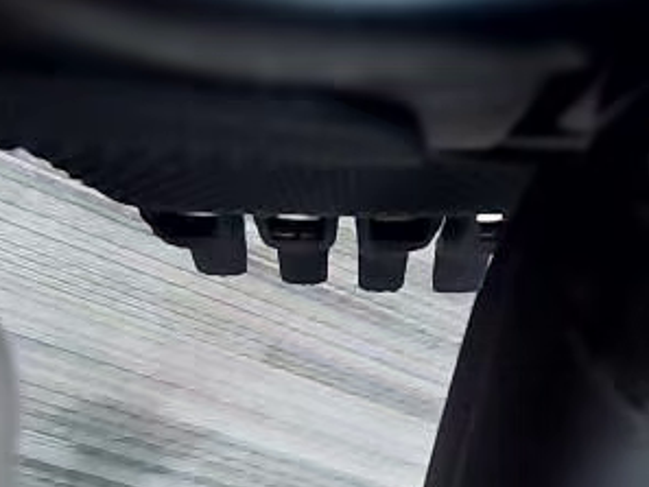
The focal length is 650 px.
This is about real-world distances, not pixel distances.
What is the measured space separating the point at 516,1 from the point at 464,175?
0.047 feet

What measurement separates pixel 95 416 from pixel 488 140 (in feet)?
1.70

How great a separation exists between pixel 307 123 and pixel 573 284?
0.02m

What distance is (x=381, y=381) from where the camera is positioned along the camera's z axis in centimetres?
59.5

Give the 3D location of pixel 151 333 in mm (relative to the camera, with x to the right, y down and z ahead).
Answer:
(-142, 74, 542)

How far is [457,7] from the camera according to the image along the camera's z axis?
45 millimetres

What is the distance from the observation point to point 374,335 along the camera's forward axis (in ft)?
1.98

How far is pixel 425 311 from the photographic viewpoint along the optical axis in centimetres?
62.8

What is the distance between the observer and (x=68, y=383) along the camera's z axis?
511 mm

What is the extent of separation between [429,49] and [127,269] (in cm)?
53.2

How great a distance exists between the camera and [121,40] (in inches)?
1.94

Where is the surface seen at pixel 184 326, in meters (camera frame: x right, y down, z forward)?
(-0.117, 0.070, 0.553)

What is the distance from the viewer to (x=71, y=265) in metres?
0.54

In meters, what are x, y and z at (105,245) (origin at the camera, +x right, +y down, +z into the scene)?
(-0.176, 0.004, 0.550)

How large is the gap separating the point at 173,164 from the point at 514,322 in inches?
1.29

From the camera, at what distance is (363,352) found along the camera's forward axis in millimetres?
597

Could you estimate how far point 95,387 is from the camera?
51.6cm
